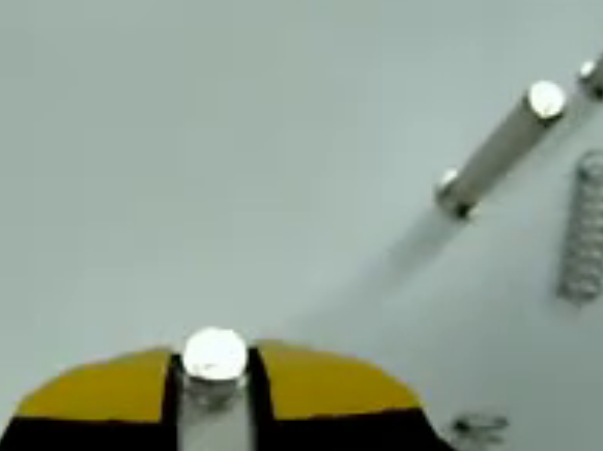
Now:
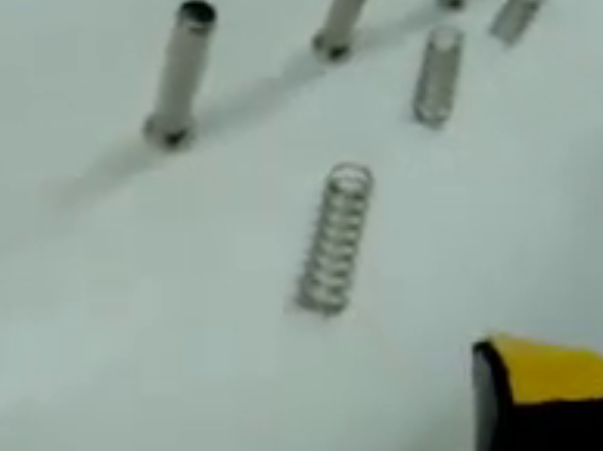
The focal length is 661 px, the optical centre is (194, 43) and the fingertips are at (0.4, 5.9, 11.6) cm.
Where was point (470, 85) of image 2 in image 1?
out of view
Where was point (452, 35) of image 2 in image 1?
[602, 159]
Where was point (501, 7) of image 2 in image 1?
out of view
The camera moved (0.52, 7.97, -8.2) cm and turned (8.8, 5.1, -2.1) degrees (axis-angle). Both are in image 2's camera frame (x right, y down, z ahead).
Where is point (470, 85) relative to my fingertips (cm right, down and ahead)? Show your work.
Same point in image 1: out of view, so can't triangulate
Depth ≈ 27.6 cm
Right of the camera ≈ 12.3 cm
Down from the camera ≈ 1.9 cm
Offset = (right, down, depth) - fingertips = (12.3, 1.9, 27.6) - (0.4, 5.9, 11.6) = (11.9, -4.0, 16.0) cm
If I closed now, would that point be between the fingertips? no
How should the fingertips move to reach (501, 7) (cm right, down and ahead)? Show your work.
Same point in image 1: out of view, so can't triangulate
Depth ≈ 31.4 cm
Right of the camera ≈ 15.8 cm
Down from the camera ≈ -1.8 cm
Offset = (right, down, depth) - fingertips = (15.8, -1.8, 31.4) - (0.4, 5.9, 11.6) = (15.4, -7.7, 19.8) cm
If I closed now, would that point be between the fingertips? no
